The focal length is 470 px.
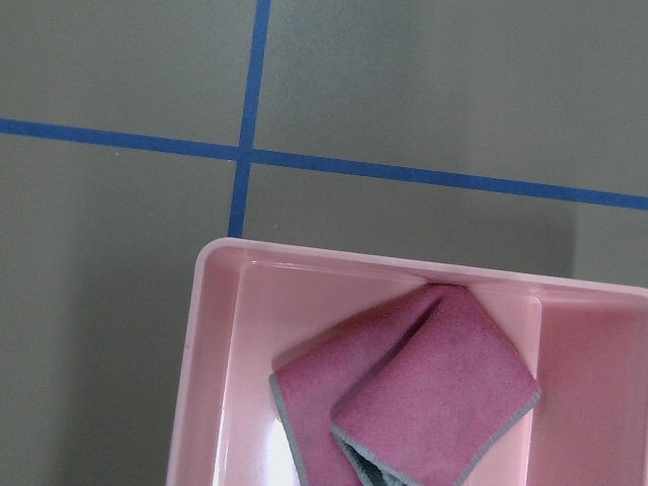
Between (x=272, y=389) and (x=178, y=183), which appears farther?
(x=178, y=183)

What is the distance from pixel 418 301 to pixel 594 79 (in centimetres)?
21.9

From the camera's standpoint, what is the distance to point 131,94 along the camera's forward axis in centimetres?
33.3

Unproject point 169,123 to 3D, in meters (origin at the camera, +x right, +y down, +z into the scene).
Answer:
(-0.111, -0.084, 0.333)

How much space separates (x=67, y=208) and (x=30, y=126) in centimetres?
6.3

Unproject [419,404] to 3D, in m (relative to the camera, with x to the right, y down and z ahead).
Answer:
(0.062, 0.106, 0.306)

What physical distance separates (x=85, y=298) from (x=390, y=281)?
0.699 feet

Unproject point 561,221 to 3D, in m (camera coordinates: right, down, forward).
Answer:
(0.176, -0.015, 0.349)

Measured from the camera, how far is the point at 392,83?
345mm

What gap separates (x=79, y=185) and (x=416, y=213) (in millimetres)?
240

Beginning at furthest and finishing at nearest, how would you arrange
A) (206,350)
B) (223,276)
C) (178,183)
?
1. (178,183)
2. (223,276)
3. (206,350)

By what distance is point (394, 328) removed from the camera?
322 mm

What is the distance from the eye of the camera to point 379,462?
0.972ft

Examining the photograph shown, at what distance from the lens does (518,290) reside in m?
0.314

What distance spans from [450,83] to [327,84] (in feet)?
0.300

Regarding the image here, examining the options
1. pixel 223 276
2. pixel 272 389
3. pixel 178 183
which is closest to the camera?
pixel 223 276

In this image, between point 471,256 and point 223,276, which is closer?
point 223,276

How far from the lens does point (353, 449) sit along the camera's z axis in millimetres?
312

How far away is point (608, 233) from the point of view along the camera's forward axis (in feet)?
1.153

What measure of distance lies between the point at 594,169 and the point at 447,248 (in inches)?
5.07

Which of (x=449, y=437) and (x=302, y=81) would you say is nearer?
(x=449, y=437)

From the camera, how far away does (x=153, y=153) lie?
1.089ft

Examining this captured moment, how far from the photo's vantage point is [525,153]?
35.0 cm
